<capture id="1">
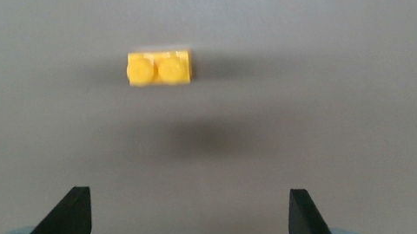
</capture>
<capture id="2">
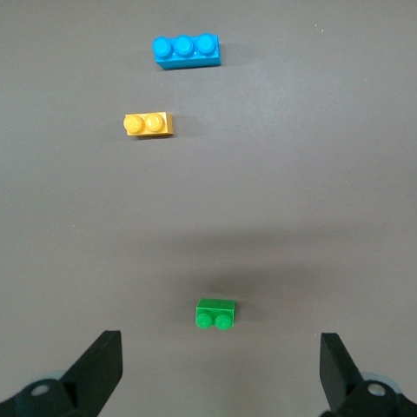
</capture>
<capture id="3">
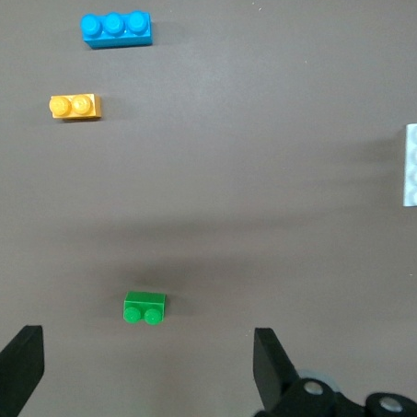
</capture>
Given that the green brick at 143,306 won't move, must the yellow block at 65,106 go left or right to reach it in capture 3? right
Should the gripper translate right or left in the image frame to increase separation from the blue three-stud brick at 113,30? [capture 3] right
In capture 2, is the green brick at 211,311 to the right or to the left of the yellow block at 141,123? right
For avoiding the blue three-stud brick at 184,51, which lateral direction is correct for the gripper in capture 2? right
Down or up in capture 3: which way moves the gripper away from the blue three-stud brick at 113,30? down
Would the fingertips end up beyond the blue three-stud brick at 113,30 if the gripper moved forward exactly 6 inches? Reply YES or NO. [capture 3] NO
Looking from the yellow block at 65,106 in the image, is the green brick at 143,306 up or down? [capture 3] down
